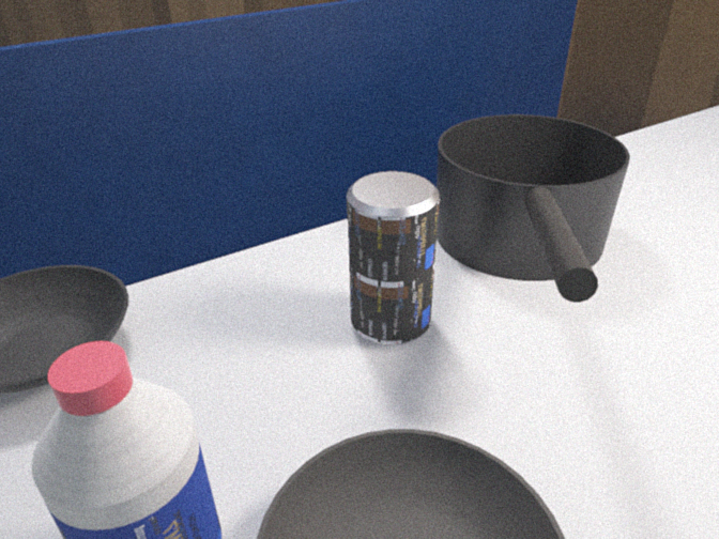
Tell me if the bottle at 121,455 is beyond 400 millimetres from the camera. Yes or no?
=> No.
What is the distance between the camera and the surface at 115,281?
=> Around 487 millimetres.
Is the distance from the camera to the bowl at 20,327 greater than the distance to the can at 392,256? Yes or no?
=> Yes.
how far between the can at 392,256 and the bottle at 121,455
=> Around 229 millimetres.
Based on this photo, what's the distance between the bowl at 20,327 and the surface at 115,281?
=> Around 87 millimetres.
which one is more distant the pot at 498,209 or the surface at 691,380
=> The pot at 498,209.
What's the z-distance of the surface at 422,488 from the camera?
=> Around 346 millimetres.
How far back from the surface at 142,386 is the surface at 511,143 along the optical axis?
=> Around 375 millimetres.
